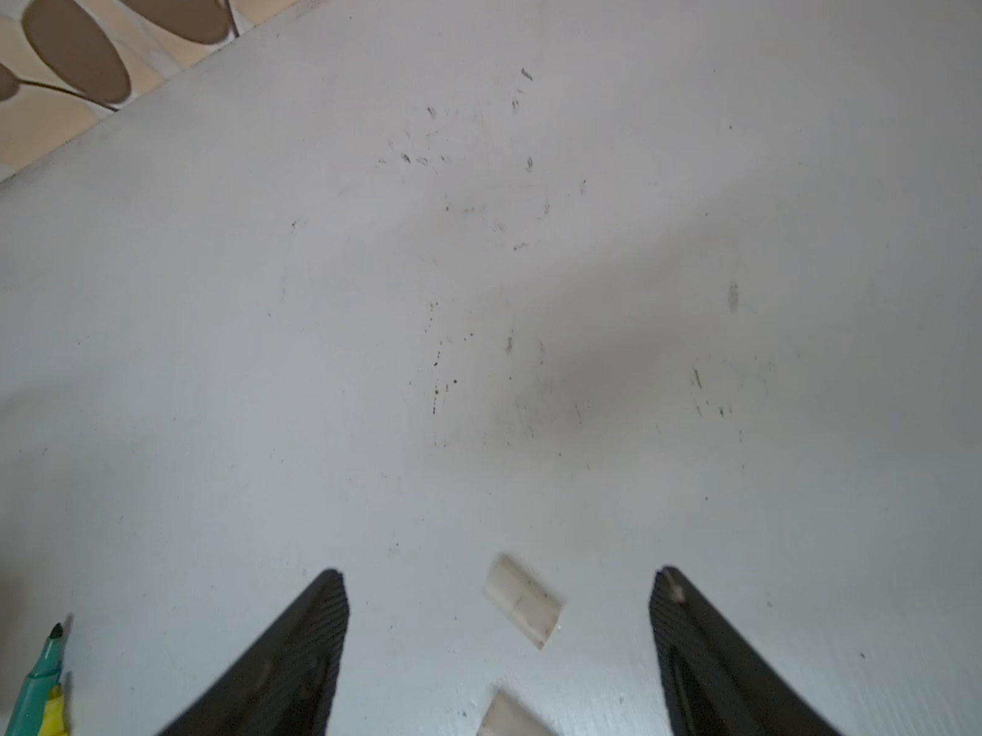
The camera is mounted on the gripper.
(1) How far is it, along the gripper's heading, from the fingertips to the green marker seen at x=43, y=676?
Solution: I'd say 8.8cm.
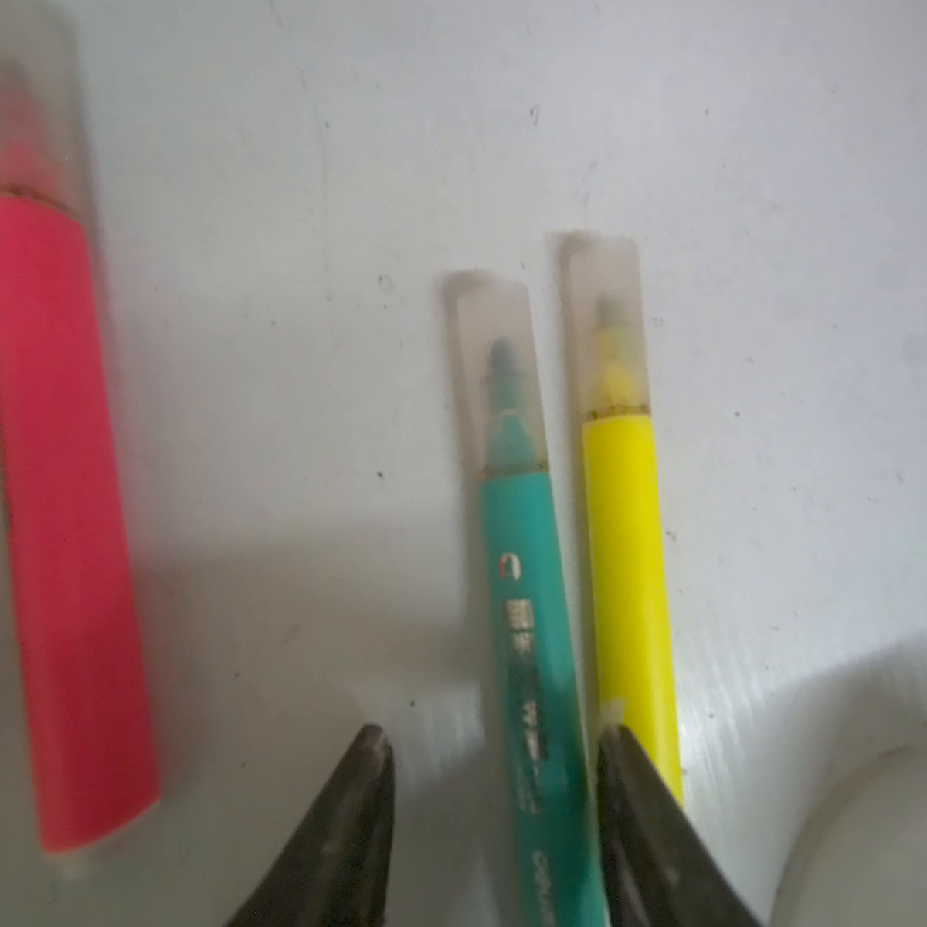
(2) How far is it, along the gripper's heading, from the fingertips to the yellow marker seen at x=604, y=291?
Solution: I'd say 6.3cm.
